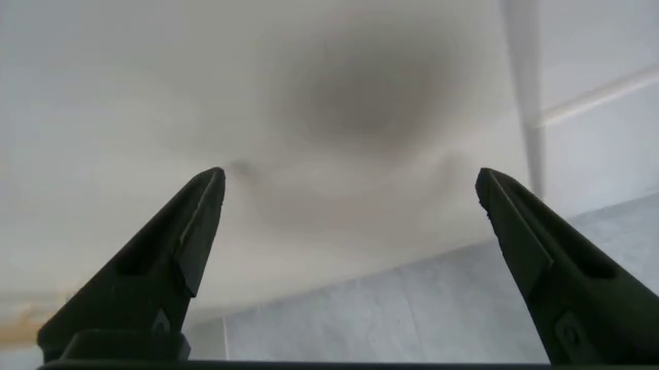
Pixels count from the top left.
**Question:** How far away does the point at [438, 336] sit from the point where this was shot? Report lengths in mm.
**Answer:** 667

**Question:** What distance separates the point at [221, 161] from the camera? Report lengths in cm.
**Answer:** 15.3

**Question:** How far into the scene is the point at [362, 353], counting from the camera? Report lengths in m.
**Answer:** 0.742

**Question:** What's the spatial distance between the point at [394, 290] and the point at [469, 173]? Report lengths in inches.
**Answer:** 22.0

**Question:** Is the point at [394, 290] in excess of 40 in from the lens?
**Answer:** nope

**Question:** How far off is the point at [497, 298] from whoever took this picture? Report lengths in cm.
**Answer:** 62.9

